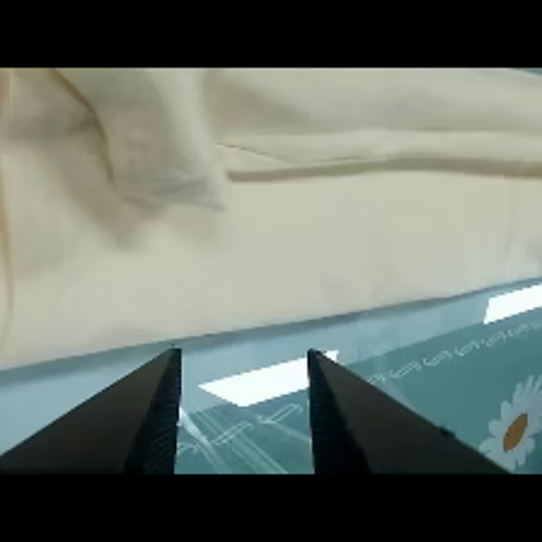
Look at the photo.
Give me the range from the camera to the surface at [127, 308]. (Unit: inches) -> 9.0 in
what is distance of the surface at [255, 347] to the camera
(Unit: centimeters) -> 28.1 cm
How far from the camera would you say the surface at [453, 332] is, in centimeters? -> 39.0 cm
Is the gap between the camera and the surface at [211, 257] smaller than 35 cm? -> yes
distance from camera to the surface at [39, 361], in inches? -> 8.5 in
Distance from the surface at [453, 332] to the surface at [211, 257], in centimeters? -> 21.4 cm
